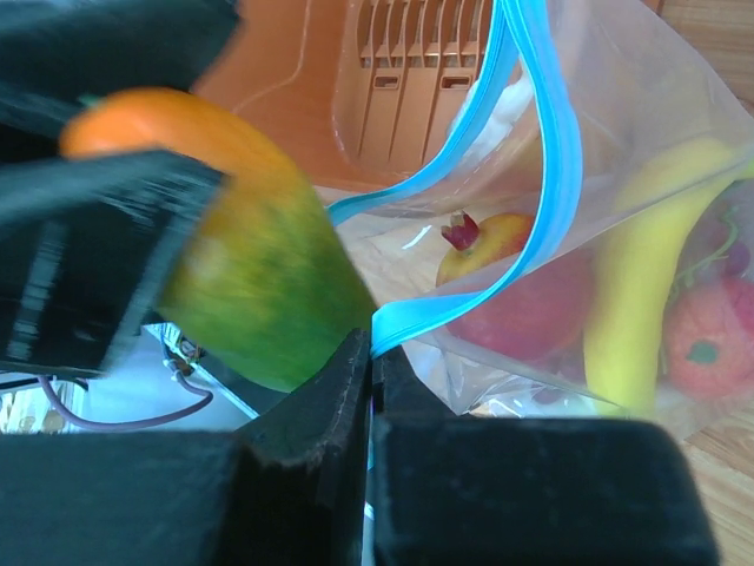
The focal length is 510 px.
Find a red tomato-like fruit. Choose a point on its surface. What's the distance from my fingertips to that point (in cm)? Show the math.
Where the fingertips would meet: pixel (374, 341), depth ≈ 14.9 cm
Red tomato-like fruit: pixel (731, 330), depth ≈ 26.8 cm
Forward = object depth − fingertip depth = 26.8 − 14.9 = 11.9 cm
Right of the fingertips ≈ 18.6 cm
Down from the fingertips ≈ 0.9 cm
Distance = √(forward² + right² + down²) = √(11.9² + 18.6² + 0.9²) = 22.1 cm
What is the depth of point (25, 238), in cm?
10.8
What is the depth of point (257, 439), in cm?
7.6
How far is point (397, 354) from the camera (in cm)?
12.4
